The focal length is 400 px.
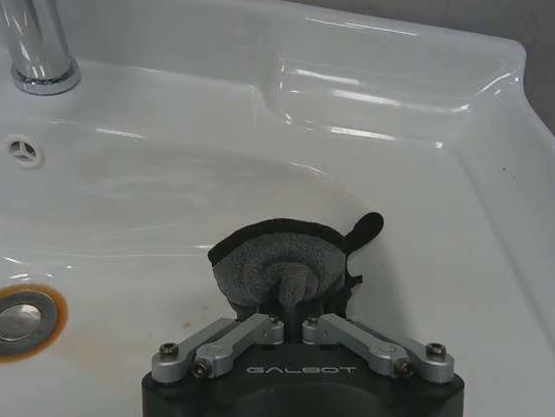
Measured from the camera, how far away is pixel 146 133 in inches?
11.71

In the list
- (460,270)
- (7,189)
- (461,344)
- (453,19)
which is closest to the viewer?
(461,344)

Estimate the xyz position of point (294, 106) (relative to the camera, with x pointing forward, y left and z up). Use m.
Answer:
(0.344, -0.015, 0.087)

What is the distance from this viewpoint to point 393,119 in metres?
0.354

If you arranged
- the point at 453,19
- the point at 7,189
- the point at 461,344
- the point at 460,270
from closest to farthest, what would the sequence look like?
the point at 461,344 < the point at 460,270 < the point at 7,189 < the point at 453,19

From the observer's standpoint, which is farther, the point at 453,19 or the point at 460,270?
the point at 453,19

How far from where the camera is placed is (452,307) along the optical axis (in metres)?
0.254

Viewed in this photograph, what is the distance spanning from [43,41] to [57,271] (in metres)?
0.183

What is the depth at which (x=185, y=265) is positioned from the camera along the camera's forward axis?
33.7 centimetres

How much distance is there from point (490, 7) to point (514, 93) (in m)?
0.077

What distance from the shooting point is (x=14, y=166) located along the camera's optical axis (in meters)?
0.299

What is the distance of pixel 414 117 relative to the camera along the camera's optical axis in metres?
0.357

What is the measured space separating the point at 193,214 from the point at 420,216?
177mm

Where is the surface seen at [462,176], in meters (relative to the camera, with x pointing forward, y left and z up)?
(0.336, -0.155, 0.026)

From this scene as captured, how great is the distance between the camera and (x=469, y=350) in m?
0.237

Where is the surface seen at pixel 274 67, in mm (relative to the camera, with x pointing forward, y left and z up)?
(346, 3, 121)

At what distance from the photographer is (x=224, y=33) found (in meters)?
0.331

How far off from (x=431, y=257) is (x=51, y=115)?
29.1cm

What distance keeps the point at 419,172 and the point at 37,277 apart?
0.332 metres

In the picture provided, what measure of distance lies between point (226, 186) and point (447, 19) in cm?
24.3

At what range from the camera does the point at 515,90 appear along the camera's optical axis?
13.51 inches

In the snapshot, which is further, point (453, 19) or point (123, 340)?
point (453, 19)

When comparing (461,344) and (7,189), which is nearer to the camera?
(461,344)
